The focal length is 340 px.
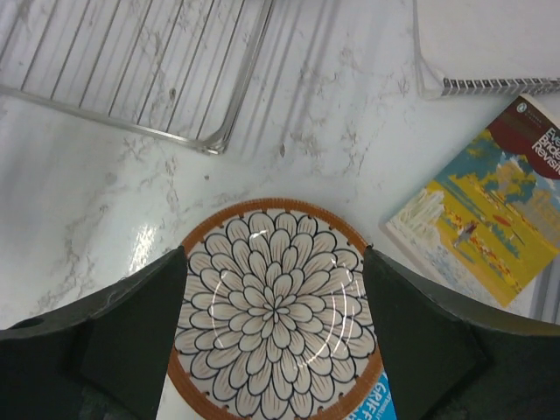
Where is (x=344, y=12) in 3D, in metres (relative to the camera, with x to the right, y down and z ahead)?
(0.071, -0.214, 0.366)

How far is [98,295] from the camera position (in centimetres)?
9.7

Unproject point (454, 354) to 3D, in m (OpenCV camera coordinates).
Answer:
(0.039, 0.032, 0.075)

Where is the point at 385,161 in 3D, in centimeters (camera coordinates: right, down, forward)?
(10.8, -5.0, 34.7)

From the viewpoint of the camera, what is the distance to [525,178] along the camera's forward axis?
1.054 ft

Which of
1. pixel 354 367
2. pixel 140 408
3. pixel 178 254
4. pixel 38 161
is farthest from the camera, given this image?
pixel 38 161

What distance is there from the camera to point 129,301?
3.70 inches

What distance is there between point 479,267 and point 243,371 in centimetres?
23.5

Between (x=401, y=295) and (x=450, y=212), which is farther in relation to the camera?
(x=450, y=212)

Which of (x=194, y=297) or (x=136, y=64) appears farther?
(x=136, y=64)

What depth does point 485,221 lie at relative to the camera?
1.037ft

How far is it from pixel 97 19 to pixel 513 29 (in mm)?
439

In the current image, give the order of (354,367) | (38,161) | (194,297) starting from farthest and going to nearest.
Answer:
(38,161) > (194,297) > (354,367)

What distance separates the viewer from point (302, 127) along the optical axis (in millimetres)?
350

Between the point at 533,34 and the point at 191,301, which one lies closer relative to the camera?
the point at 191,301

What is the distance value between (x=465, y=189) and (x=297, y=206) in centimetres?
16.0

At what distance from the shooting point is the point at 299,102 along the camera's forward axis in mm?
353

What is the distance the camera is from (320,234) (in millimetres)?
319

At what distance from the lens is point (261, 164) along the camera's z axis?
0.346 m

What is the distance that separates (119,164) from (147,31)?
5.83 inches

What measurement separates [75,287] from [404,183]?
1.118 feet

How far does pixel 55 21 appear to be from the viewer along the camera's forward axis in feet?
1.190

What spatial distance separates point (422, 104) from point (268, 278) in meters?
0.239
